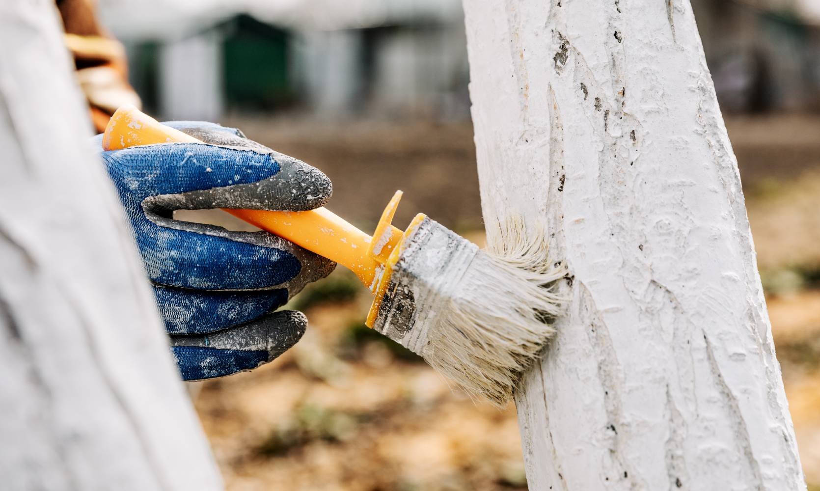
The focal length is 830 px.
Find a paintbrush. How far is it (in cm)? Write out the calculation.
Position in the image: (421, 280)
Opposite edges: (109, 123), (545, 342)
Span in the image = sqrt((545 - 109)**2 + (342 - 123)**2) = 488 px
True span ~ 20.0 cm
Distance = focal length * true span / span in the image = 830 * 20.0 / 488 = 34.0 cm
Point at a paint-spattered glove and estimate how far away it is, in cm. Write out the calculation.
Position in the image: (220, 259)
Opposite edges: (185, 121), (252, 367)
Span in the image = sqrt((252 - 185)**2 + (367 - 121)**2) = 255 px
True span ~ 11.5 cm
Distance = focal length * true span / span in the image = 830 * 11.5 / 255 = 37.4 cm
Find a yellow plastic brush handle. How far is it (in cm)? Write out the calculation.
Position in the image: (280, 224)
Opposite edges: (112, 121), (380, 263)
Span in the image = sqrt((380 - 112)**2 + (263 - 121)**2) = 303 px
True span ~ 13.7 cm
Distance = focal length * true span / span in the image = 830 * 13.7 / 303 = 37.5 cm
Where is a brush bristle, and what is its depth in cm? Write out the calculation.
Position in the image: (498, 316)
Opposite edges: (463, 389), (539, 234)
Span in the image = sqrt((539 - 463)**2 + (389 - 234)**2) = 173 px
True span ~ 6.9 cm
Distance = focal length * true span / span in the image = 830 * 6.9 / 173 = 33.1 cm
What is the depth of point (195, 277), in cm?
37.8
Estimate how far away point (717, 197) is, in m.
0.320
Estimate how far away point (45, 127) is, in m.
0.217
